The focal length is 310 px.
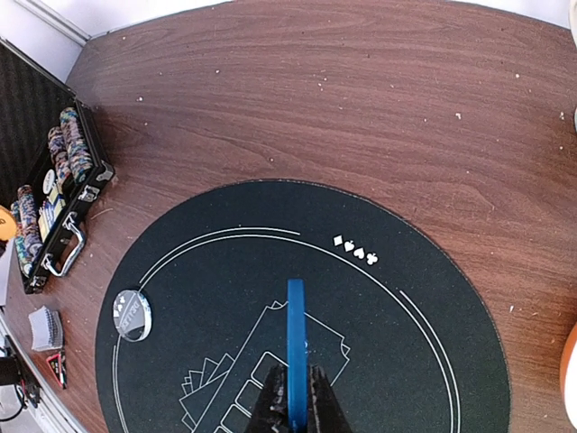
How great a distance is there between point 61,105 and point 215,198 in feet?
1.329

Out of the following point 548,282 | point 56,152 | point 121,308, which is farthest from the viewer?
point 56,152

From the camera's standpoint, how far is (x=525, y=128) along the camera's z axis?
215 millimetres

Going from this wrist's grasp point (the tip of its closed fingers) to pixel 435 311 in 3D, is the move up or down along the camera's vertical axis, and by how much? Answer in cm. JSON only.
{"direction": "down", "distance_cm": 2.3}

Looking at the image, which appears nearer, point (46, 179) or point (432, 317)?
point (432, 317)

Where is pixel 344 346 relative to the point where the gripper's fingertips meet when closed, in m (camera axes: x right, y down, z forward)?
(0.041, 0.055, 0.142)

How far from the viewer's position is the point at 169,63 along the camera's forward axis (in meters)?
0.388

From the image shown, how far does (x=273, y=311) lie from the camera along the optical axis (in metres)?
0.261

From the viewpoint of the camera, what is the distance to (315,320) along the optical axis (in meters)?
0.248

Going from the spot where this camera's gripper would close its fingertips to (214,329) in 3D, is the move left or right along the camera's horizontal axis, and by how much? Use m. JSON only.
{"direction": "left", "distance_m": 0.078}

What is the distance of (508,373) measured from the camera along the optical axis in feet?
0.600

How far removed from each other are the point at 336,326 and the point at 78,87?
0.653m

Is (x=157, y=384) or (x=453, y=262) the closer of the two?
(x=453, y=262)

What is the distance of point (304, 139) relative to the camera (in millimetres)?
286

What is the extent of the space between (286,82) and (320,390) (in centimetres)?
30.0

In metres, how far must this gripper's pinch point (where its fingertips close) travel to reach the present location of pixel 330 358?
0.161

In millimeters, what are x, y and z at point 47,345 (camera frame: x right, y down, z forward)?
(-388, 209, 345)

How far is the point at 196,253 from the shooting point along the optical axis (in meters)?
0.301

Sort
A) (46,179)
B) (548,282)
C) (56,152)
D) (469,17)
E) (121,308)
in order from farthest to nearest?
(46,179) → (56,152) → (121,308) → (469,17) → (548,282)

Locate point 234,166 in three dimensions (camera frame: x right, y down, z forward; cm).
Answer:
(-5.9, -4.8, 30.8)

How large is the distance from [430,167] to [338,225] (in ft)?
0.310

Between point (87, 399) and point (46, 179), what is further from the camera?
point (46, 179)

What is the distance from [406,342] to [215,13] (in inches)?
18.76

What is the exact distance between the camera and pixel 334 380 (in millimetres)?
231

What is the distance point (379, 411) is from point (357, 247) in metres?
0.143

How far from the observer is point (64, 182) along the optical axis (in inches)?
14.60

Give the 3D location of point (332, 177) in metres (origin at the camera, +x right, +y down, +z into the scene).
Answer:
(0.035, -0.032, 0.270)
